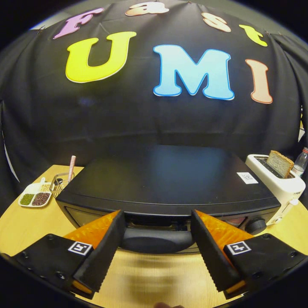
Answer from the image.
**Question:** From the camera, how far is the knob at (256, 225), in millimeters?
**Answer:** 129 millimetres.

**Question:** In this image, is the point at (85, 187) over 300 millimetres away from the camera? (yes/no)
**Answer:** No.

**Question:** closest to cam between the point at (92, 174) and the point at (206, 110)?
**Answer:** The point at (92, 174).

